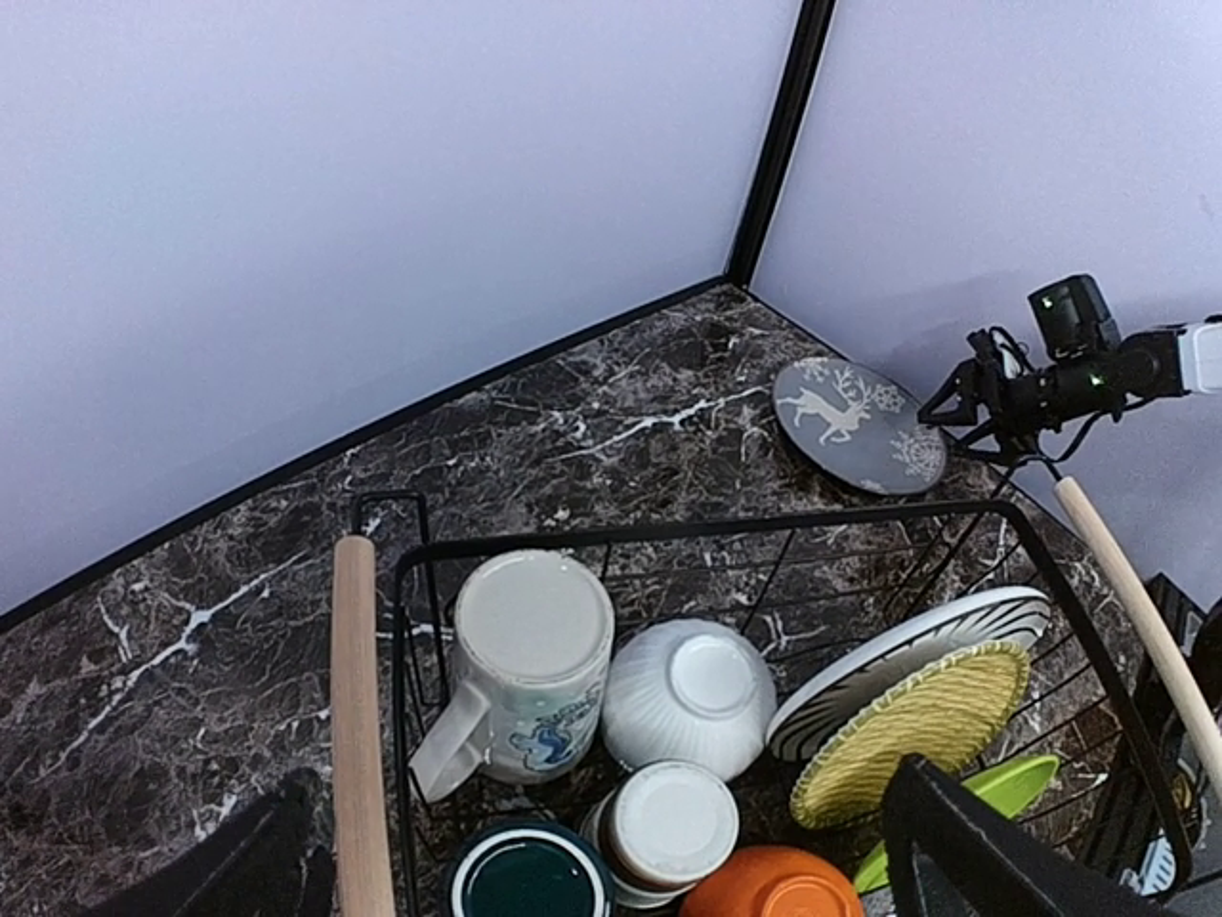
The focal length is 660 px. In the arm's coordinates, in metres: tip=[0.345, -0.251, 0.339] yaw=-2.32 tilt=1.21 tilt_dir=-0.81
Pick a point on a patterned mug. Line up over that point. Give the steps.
Patterned mug: at (531, 612)
Where the gripper would land: below the picture
Error right in the picture ≈ -0.009 m
Error up in the picture ≈ 0.135 m
Picture right, in the arm's axes = (cos(yaw), sin(yaw)) = (cos(-2.32), sin(-2.32)) = (-0.681, -0.732)
Picture up, in the arm's axes = (-sin(yaw), cos(yaw)) = (0.732, -0.681)
Move = error right · picture right + error up · picture up = -0.009 · (-0.681, -0.732) + 0.135 · (0.732, -0.681) = (0.105, -0.085) m
Target = tip + move = (0.345, -0.251) + (0.105, -0.085) = (0.450, -0.336) m
Distance to move = √(0.105² + (-0.085)²) = 0.135 m
Lined up already (within 0.02 m)? 0.135 ≥ 0.02, so no
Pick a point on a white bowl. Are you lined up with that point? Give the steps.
White bowl: at (690, 696)
Where the gripper would land: below the picture
Error right in the picture ≈ 0.086 m
Error up in the picture ≈ 0.132 m
Picture right, in the arm's axes = (cos(yaw), sin(yaw)) = (cos(-2.32), sin(-2.32)) = (-0.681, -0.732)
Picture up, in the arm's axes = (-sin(yaw), cos(yaw)) = (0.732, -0.681)
Move = error right · picture right + error up · picture up = 0.086 · (-0.681, -0.732) + 0.132 · (0.732, -0.681) = (0.038, -0.153) m
Target = tip + move = (0.345, -0.251) + (0.038, -0.153) = (0.383, -0.404) m
Distance to move = √(0.038² + (-0.153)²) = 0.158 m
Lined up (within 0.02 m)? 0.158 ≥ 0.02, so no
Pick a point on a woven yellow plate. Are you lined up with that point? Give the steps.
Woven yellow plate: at (944, 715)
Where the gripper would land: below the picture
Error right in the picture ≈ 0.257 m
Error up in the picture ≈ 0.112 m
Picture right, in the arm's axes = (cos(yaw), sin(yaw)) = (cos(-2.32), sin(-2.32)) = (-0.681, -0.732)
Picture up, in the arm's axes = (-sin(yaw), cos(yaw)) = (0.732, -0.681)
Move = error right · picture right + error up · picture up = 0.257 · (-0.681, -0.732) + 0.112 · (0.732, -0.681) = (-0.093, -0.264) m
Target = tip + move = (0.345, -0.251) + (-0.093, -0.264) = (0.252, -0.515) m
Distance to move = √((-0.093)² + (-0.264)²) = 0.280 m
Lined up (within 0.02 m)? 0.280 ≥ 0.02, so no
